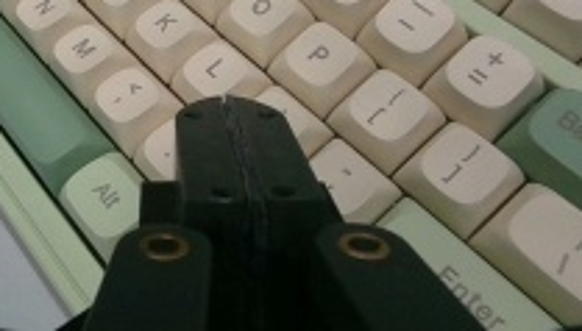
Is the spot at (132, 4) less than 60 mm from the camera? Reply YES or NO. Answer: NO
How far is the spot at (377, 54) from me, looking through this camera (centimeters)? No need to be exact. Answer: Roughly 14 cm from the viewpoint.
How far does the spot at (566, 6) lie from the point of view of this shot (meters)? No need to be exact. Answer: I'd estimate 0.13 m.
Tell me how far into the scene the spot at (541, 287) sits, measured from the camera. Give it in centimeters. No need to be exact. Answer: About 12 cm from the camera.
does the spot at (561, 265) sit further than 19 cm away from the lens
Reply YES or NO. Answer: NO
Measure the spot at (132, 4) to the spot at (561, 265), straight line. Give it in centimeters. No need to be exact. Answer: About 11 cm.
